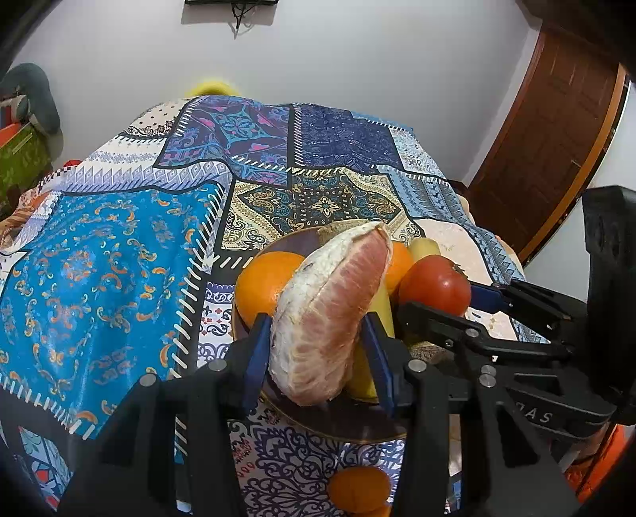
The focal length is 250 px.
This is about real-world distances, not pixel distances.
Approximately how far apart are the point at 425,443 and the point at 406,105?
1597 mm

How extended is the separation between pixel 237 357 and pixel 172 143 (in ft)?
1.064

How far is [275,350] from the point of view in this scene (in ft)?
0.339

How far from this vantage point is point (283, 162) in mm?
344

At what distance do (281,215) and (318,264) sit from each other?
17.2cm

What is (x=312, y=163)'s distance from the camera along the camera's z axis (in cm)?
35.8

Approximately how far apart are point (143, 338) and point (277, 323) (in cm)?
11.4

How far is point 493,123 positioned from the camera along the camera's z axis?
1435mm

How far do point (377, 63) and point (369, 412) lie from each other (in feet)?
4.654

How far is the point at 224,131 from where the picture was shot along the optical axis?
32.0cm

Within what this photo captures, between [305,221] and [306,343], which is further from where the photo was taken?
[305,221]

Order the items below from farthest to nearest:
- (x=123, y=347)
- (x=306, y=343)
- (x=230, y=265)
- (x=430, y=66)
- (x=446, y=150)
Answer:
(x=446, y=150) → (x=430, y=66) → (x=230, y=265) → (x=123, y=347) → (x=306, y=343)

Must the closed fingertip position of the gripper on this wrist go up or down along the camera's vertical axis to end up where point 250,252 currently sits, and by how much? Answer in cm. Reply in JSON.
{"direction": "up", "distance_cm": 3.8}

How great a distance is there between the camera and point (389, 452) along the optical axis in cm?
12.3

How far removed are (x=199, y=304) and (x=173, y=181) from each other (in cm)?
17.2

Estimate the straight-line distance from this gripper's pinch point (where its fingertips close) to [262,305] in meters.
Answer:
0.033

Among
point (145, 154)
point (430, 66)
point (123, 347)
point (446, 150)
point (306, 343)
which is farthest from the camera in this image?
point (446, 150)

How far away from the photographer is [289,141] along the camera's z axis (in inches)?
15.03

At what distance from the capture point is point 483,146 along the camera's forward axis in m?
1.614

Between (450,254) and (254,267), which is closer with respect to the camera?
(254,267)

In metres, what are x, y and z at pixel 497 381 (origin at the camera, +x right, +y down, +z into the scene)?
(0.065, 0.046, 0.062)

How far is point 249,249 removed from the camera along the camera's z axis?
219 millimetres

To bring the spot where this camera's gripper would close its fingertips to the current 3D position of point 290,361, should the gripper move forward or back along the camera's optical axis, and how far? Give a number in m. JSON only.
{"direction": "back", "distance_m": 0.030}

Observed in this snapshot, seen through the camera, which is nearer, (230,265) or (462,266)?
(230,265)

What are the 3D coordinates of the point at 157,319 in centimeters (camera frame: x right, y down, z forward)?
(-11.6, 4.5, 14.4)

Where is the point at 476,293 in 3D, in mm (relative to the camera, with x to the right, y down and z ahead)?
(109, 26, 143)

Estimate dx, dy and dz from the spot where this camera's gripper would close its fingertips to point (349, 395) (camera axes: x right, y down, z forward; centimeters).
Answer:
(1.9, 5.1, 0.1)
